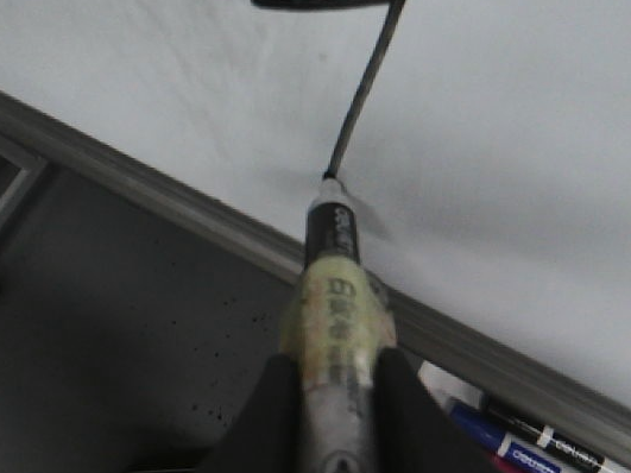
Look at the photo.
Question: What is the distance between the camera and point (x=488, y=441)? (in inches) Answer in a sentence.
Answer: It's about 12.6 inches away.

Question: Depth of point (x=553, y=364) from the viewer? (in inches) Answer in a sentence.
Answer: It's roughly 7.1 inches from the lens.

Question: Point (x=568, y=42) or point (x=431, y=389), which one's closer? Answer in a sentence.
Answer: Pretty sure it's point (x=568, y=42).

